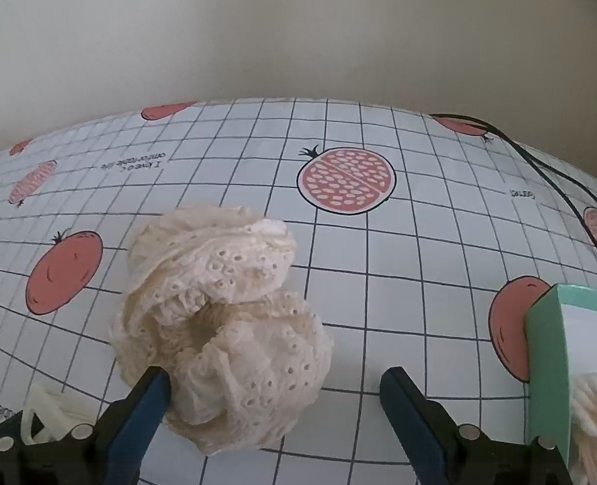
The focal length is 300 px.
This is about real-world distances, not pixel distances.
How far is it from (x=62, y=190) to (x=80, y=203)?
4.5cm

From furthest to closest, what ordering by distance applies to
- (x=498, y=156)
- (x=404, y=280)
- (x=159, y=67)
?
(x=159, y=67), (x=498, y=156), (x=404, y=280)

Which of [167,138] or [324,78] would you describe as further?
[324,78]

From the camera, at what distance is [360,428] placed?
10.3cm

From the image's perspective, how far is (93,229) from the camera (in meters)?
0.17

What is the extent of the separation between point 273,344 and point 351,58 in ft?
1.08

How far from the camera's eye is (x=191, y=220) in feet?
0.42

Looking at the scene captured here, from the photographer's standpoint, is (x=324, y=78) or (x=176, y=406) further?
(x=324, y=78)

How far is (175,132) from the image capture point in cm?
24.4

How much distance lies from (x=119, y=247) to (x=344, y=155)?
162 millimetres

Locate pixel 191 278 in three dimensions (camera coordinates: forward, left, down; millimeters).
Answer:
(97, 36, 11)

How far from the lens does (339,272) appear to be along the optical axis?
14.9 centimetres

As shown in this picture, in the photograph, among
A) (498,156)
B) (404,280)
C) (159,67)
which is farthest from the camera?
(159,67)

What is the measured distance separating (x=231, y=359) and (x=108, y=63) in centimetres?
44.5

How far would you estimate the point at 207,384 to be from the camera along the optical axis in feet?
0.28

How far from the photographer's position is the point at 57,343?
0.12 meters

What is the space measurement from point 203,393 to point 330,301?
7.4 cm

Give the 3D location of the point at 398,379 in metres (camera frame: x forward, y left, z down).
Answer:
(0.092, -0.035, 0.046)

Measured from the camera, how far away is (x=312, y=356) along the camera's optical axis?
0.09m

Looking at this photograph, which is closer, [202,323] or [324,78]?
[202,323]

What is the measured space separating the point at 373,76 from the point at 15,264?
403 millimetres

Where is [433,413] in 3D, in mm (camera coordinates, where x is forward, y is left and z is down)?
(71, -40, 47)

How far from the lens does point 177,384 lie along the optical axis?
93mm
